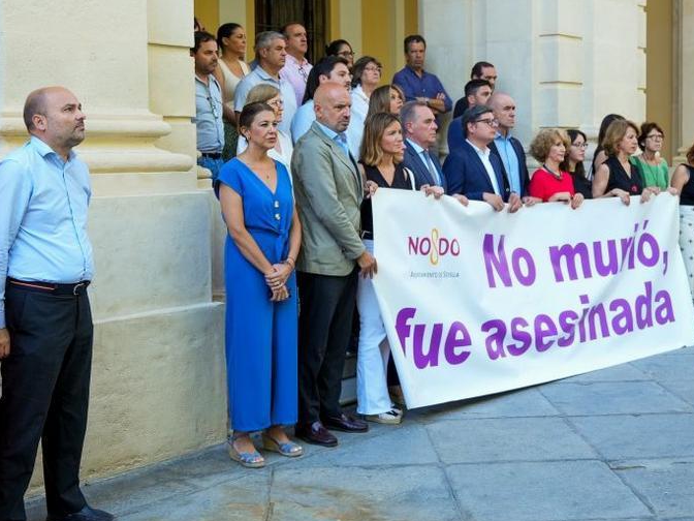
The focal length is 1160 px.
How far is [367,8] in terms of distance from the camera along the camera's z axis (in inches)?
638

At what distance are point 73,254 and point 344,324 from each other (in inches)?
87.3

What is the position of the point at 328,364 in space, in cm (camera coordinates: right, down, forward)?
(-10, 60, 673)

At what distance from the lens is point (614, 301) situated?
858 cm

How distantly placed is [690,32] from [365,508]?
11.2 meters

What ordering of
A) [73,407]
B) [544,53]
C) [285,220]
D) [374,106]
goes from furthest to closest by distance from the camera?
[544,53], [374,106], [285,220], [73,407]

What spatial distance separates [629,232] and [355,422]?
314 centimetres

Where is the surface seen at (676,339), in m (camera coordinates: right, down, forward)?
(2.62, 0.63, 9.05)

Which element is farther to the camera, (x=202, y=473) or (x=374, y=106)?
(x=374, y=106)

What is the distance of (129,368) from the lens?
592 cm

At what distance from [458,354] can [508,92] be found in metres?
3.68

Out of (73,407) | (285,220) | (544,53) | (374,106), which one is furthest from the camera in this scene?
(544,53)

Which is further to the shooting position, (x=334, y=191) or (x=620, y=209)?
(x=620, y=209)

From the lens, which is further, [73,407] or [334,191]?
[334,191]

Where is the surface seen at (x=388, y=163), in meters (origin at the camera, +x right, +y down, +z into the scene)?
(0.26, -0.59, 7.07)

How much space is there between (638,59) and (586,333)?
13.3ft

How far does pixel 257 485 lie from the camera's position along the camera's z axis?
568cm

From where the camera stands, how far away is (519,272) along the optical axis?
7854 mm

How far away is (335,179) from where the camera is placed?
6467mm

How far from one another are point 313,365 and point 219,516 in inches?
57.3

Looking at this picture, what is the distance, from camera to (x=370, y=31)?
16.3 metres

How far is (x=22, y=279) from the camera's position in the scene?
4.76 m

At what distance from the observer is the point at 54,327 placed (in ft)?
15.8
